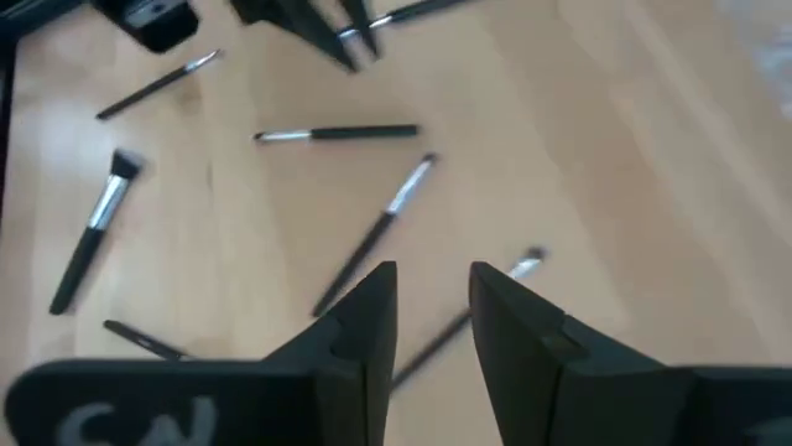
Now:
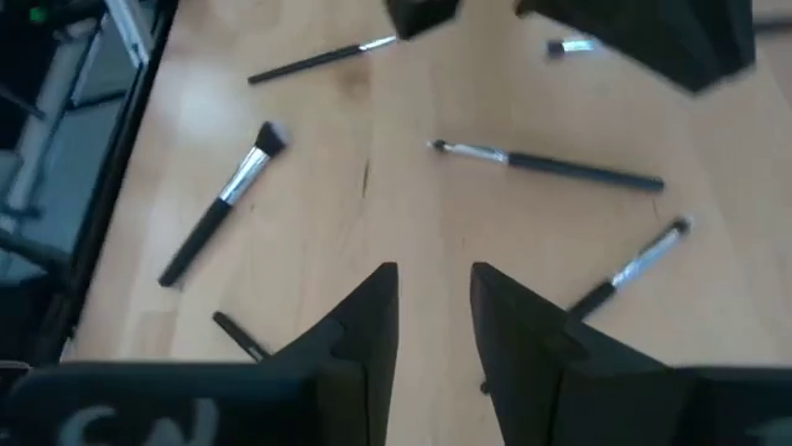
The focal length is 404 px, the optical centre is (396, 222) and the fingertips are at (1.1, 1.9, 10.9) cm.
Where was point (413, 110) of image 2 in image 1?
[237, 113]
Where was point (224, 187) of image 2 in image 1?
[91, 216]
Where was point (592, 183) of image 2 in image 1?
[370, 140]
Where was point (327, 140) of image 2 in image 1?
[174, 155]
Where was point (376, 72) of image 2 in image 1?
[204, 87]
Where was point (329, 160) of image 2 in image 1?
[178, 171]
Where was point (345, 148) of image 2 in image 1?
[190, 158]
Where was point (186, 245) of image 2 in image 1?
[68, 275]
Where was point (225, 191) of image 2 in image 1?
[93, 219]
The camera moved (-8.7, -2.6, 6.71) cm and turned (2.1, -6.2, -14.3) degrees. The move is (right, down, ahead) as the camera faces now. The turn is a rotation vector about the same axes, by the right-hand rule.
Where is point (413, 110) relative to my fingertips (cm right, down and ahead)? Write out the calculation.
Same point in image 1: (237, 113)
Lens distortion: small
With the camera's turn undone = (237, 113) rotated by (-2.1, 6.2, 14.3) degrees = (315, 103)
Shift in x = 315 - 413 = -98 px
Pixels from centre = 315 - 396 = -81 px
Depth = (focal length × move right - pixels from centre × move ahead) / shift = (404 × (-8.7) - (-81) × 6.71) / (-98) = (-3514.8 - (-543.51)) / (-98) = -2971.29 / (-98) = 30.3 cm
Right of the camera = (x - centre x) × depth / focal length = (413 - 396) × 30.3 / 404 = 1.3 cm
Down from the camera = (y - centre y) × depth / focal length = (110 - 222) × 30.3 / 404 = -8.4 cm
Offset = (right, down, depth) - fingertips = (1.3, -8.4, 30.3) - (1.1, 1.9, 10.9) = (0.2, -10.3, 19.4) cm
Between the fingers? no
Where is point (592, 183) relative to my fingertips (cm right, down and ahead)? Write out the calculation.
Same point in image 1: (370, 140)
Lens distortion: small
With the camera's turn undone = (370, 140) rotated by (-2.1, 6.2, 14.3) degrees = (432, 157)
Shift in x = 432 - 592 = -160 px
Pixels from centre = 432 - 396 = 36 px
Depth = (focal length × move right - pixels from centre × move ahead) / shift = (404 × (-8.7) - 36 × 6.71) / (-160) = (-3514.8 - 241.56) / (-160) = -3756.36 / (-160) = 23.5 cm
Right of the camera = (x - centre x) × depth / focal length = (592 - 396) × 23.5 / 404 = 11.4 cm
Down from the camera = (y - centre y) × depth / focal length = (183 - 222) × 23.5 / 404 = -2.3 cm
Offset = (right, down, depth) - fingertips = (11.4, -2.3, 23.5) - (1.1, 1.9, 10.9) = (10.3, -4.2, 12.6) cm
Between the fingers? no
